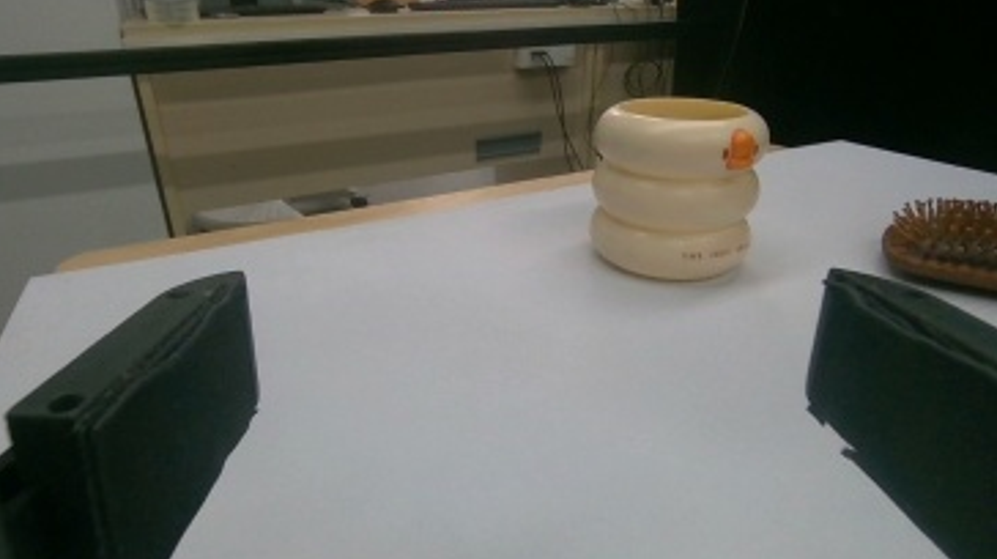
How wide should I open the fingers to get around the cup? [metres] Roughly is fine. -> 0.10 m
depth from camera for the cup
[metres] Roughly is fine. -> 0.35 m
How far apart are the cup located at [677, 190] and the hairbrush located at [968, 242] in real space, point to point? [metres] Roughly is fine. -> 0.18 m
